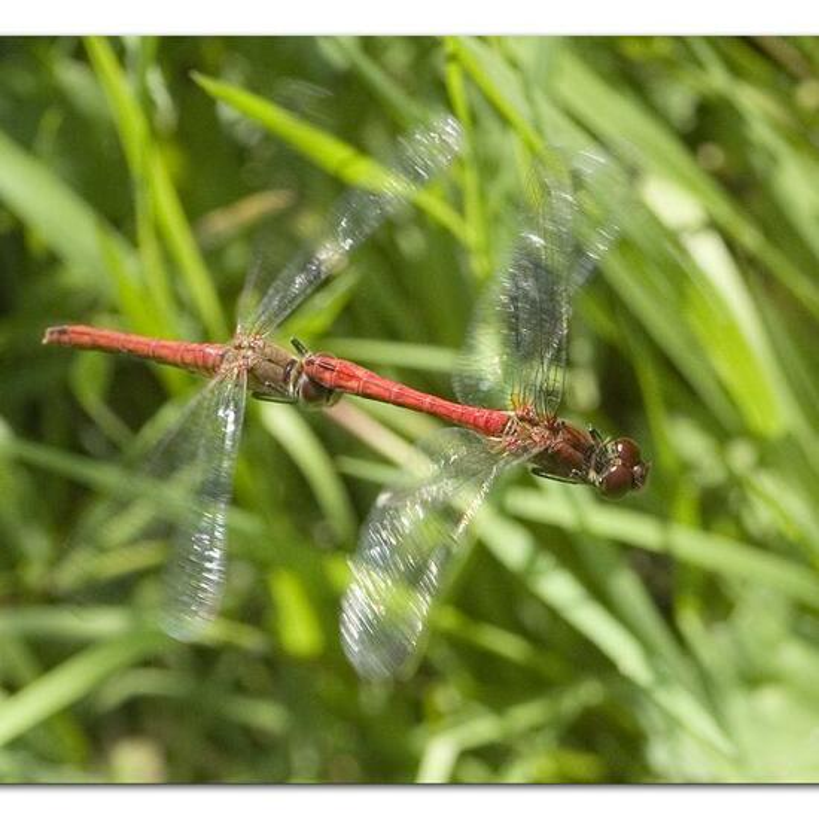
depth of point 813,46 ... 25.0 cm
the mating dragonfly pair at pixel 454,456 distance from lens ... 21.3 cm
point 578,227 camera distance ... 21.5 cm
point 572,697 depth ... 26.1 cm
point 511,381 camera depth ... 21.8 cm
